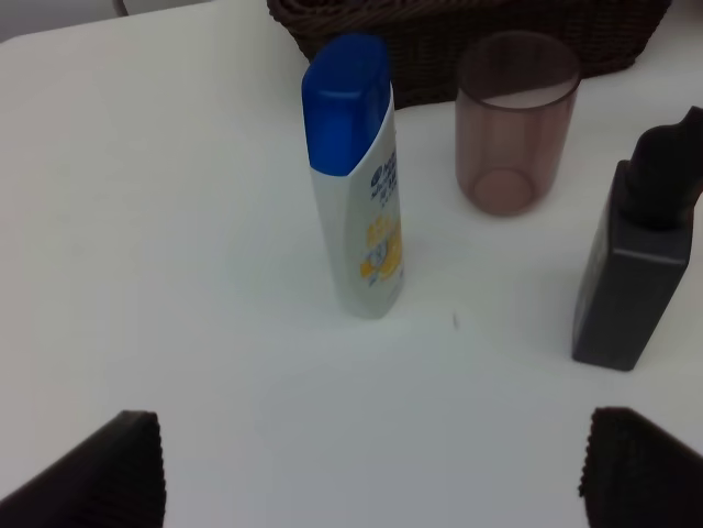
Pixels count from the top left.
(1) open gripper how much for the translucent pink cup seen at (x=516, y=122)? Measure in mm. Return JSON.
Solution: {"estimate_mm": 67}
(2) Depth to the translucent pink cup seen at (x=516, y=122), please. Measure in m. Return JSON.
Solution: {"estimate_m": 0.376}
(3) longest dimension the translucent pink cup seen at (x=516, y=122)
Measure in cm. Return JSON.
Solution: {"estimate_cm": 11.6}
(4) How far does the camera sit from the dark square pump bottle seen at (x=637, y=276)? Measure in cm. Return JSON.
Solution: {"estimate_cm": 30.5}
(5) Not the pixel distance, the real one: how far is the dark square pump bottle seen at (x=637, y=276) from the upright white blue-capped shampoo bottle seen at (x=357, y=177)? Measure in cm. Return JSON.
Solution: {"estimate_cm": 13.6}
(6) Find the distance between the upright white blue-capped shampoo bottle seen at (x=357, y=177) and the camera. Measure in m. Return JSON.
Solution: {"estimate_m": 0.320}
